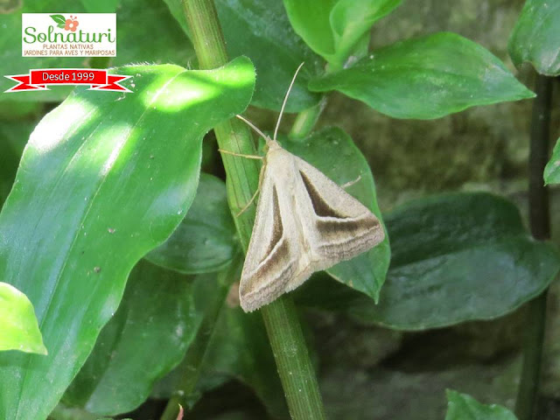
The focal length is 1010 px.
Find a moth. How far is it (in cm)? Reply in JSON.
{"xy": [299, 226], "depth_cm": 17.2}
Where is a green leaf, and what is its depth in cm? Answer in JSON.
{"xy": [426, 78], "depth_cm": 16.9}
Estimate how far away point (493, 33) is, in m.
0.23
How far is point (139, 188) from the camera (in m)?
0.15
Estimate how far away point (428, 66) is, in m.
0.17
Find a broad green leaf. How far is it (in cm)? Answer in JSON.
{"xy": [451, 265], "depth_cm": 20.9}
